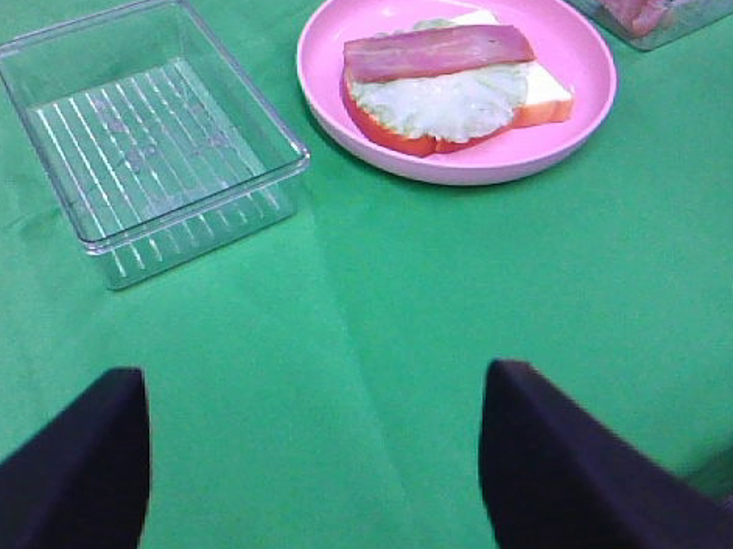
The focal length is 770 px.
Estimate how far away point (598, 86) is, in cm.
50.8
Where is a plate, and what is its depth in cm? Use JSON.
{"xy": [385, 2], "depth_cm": 57.5}
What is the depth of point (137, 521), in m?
0.113
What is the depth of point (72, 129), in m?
0.512
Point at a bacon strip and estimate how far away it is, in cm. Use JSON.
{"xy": [433, 52], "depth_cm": 51.7}
